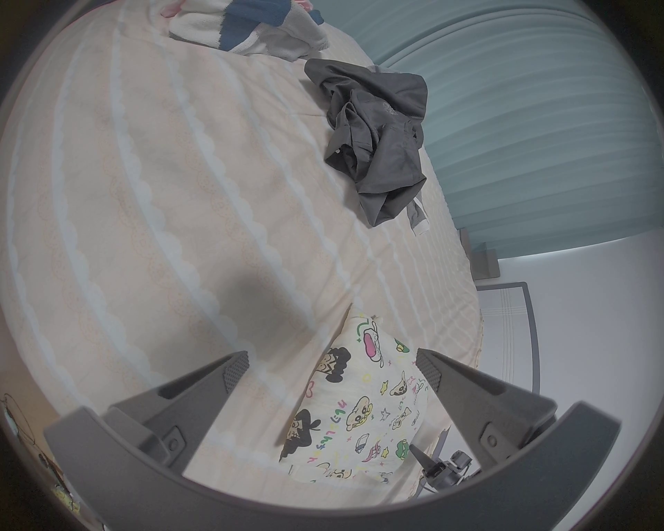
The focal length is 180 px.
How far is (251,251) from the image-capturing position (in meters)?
0.17

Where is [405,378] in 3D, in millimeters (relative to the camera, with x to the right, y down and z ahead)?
(128, 195, 267)

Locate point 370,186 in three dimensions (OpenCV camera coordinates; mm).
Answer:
(51, -103, 219)

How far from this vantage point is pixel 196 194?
0.14 metres

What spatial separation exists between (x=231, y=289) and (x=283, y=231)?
84mm

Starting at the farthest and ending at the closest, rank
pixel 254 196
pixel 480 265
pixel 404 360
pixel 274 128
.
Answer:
1. pixel 480 265
2. pixel 404 360
3. pixel 274 128
4. pixel 254 196

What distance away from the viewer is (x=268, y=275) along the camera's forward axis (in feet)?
0.58

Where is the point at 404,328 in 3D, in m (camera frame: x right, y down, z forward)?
(0.157, 0.133, 0.355)

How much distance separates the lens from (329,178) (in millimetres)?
259

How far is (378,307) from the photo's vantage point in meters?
0.30

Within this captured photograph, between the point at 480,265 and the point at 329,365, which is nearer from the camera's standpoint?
the point at 329,365

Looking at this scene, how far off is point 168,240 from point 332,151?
23.3 centimetres

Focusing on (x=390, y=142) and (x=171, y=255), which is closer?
(x=171, y=255)

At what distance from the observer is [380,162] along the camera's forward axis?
21.1 cm

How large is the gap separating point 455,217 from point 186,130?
1681mm

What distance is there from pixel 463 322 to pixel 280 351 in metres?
0.79

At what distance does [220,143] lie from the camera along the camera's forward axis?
0.15 meters

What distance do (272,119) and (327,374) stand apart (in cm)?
33.2

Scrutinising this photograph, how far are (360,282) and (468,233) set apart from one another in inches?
64.16

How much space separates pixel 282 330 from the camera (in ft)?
0.58

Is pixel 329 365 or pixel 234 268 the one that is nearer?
pixel 234 268

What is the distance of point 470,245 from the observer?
4.520 ft

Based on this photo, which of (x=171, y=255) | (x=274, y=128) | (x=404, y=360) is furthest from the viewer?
(x=404, y=360)
